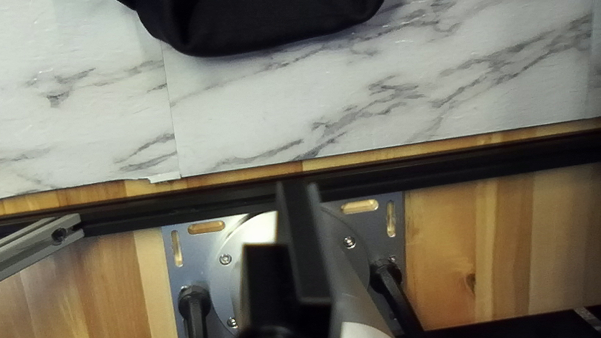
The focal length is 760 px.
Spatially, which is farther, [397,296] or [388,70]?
[397,296]

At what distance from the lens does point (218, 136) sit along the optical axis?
21.49 inches

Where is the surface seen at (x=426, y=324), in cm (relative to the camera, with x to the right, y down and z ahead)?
(10.2, 13.0, 64.1)

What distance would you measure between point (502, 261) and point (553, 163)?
8.9 centimetres

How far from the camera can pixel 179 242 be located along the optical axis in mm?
570

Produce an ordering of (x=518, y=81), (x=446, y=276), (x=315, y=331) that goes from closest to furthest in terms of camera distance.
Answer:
(x=315, y=331) → (x=518, y=81) → (x=446, y=276)

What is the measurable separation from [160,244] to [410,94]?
0.708ft

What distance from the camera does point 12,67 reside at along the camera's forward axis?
0.500 m

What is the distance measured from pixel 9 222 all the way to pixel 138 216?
3.68 inches

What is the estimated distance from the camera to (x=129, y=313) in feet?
1.930

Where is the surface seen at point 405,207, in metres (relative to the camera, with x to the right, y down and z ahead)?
(0.079, 0.030, 0.596)

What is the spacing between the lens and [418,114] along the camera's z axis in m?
0.570

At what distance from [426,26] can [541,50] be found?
3.50 inches

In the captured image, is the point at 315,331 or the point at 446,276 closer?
the point at 315,331

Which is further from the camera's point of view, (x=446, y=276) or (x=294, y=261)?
(x=446, y=276)

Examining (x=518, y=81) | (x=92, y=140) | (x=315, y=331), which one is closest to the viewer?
(x=315, y=331)

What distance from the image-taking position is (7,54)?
497 millimetres

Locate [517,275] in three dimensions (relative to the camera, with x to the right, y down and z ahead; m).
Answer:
(0.175, 0.088, 0.641)

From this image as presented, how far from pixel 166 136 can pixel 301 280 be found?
43.9cm

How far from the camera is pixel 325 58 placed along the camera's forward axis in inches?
21.30

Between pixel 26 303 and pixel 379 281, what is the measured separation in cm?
27.7

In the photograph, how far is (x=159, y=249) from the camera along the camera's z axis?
1.874 ft

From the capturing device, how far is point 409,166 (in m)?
0.579
